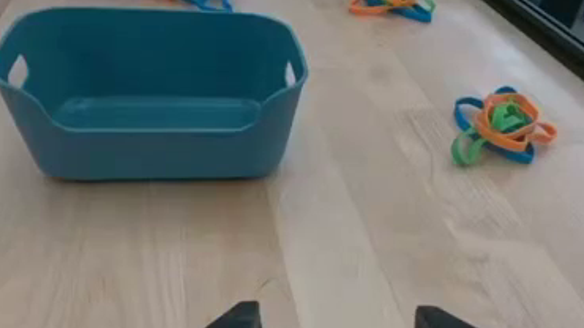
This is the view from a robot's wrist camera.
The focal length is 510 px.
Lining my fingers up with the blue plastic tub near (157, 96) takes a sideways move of 10 cm left.
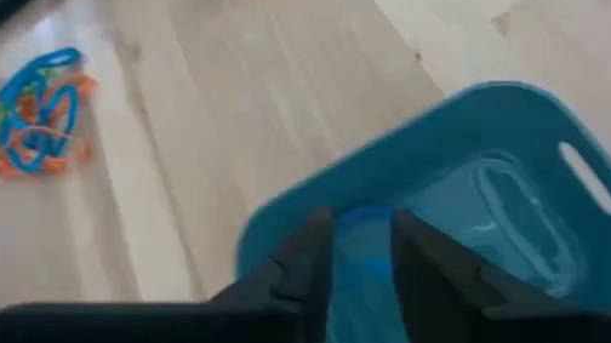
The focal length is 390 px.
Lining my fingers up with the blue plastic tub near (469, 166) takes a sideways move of 6 cm right.
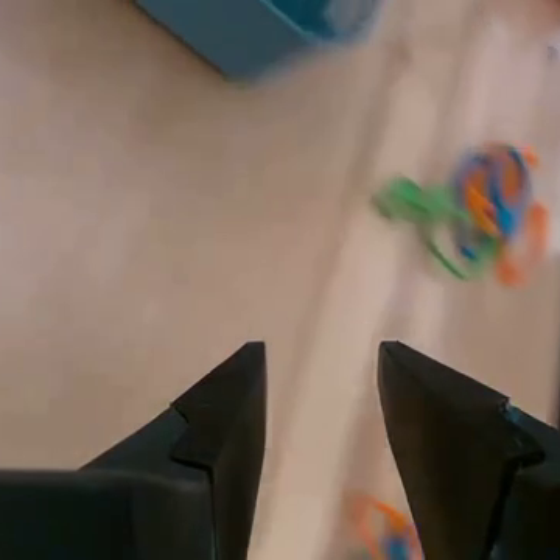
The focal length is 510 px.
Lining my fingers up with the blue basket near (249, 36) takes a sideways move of 2 cm left.
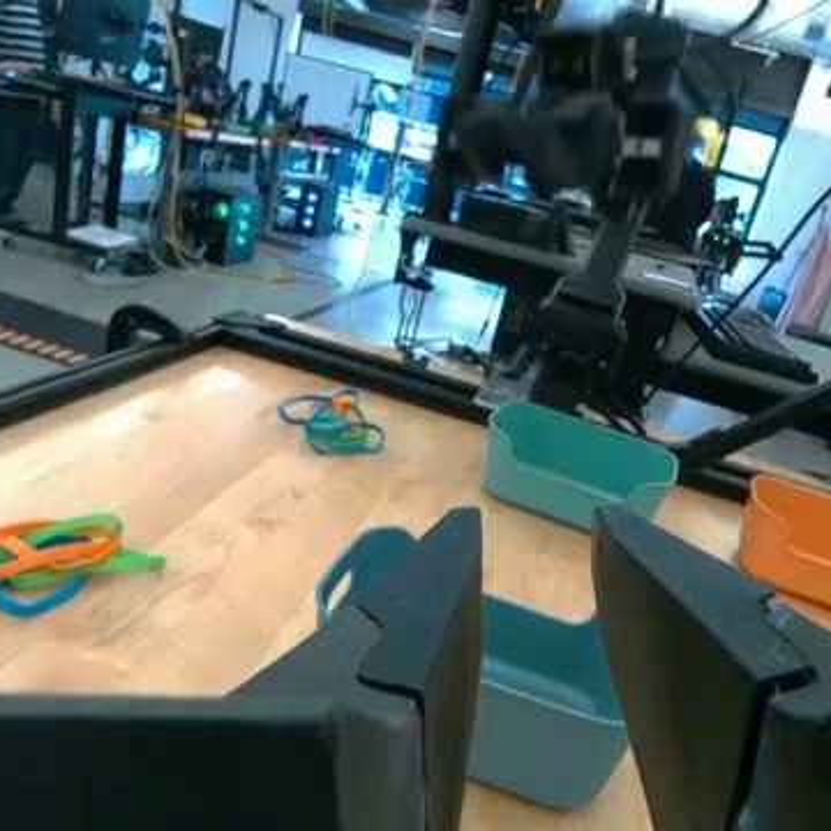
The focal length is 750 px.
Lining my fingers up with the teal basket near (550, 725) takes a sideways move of 2 cm right.
